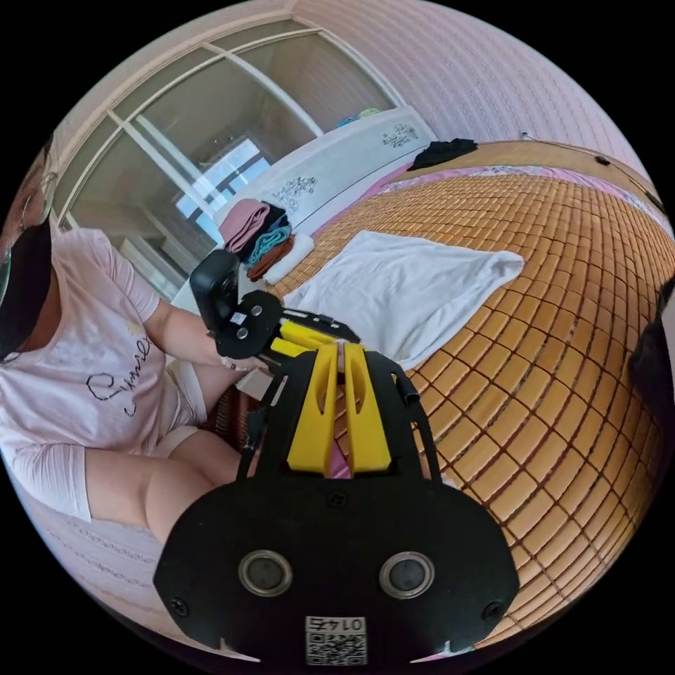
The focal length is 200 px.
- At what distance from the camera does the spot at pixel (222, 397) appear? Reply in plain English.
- The z-distance from the camera to the spot at pixel (222, 397) is 19.2 in.
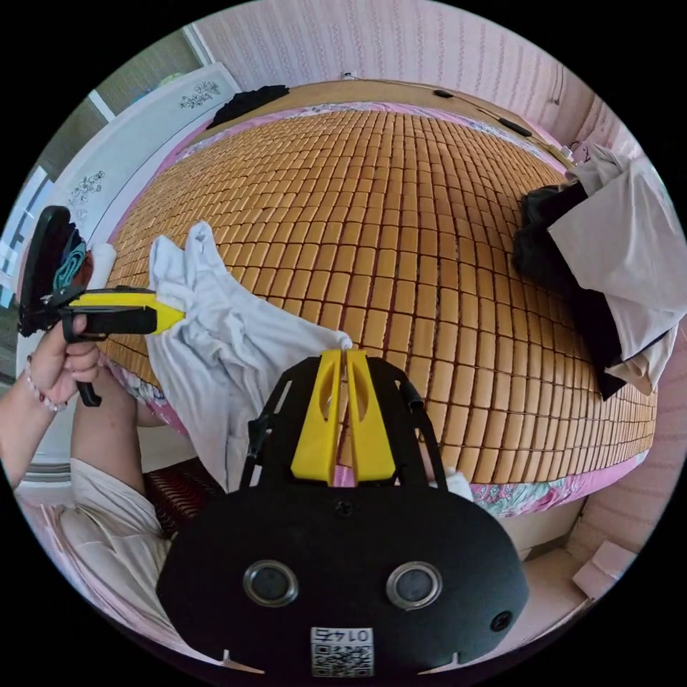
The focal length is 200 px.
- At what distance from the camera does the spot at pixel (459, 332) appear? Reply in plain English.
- The z-distance from the camera to the spot at pixel (459, 332) is 6.7 in.
